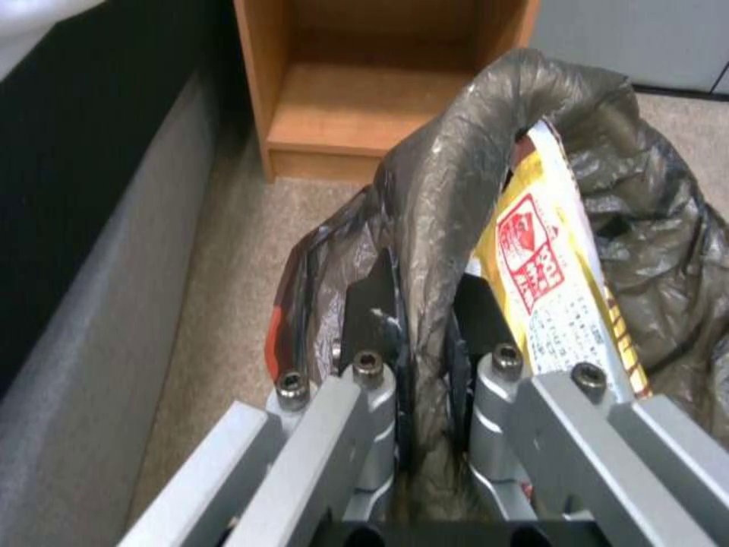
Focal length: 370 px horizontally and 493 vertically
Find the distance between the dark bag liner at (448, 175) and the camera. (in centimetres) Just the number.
12.9
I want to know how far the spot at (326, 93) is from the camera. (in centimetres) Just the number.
67.3
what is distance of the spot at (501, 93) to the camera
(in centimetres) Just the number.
14.7
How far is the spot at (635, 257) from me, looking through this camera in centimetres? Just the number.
18.6
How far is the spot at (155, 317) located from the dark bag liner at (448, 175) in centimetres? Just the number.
42.9
